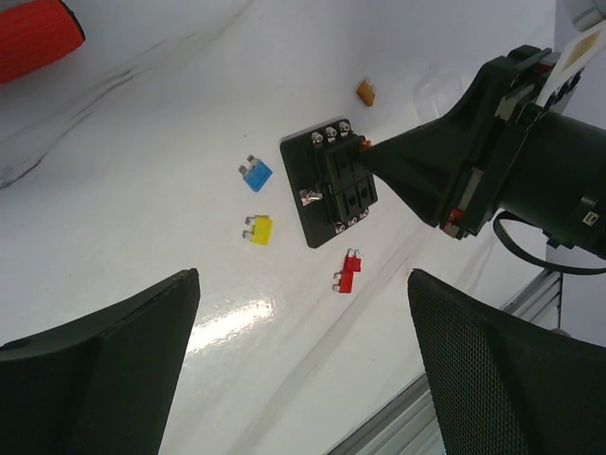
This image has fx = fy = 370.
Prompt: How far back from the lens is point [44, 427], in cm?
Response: 6.8 centimeters

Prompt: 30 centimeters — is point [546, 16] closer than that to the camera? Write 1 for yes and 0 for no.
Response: 0

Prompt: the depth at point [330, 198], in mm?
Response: 278 millimeters

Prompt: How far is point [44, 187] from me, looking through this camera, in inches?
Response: 7.0 inches

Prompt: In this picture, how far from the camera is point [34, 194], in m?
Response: 0.176 meters

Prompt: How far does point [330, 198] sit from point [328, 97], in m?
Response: 0.080 meters

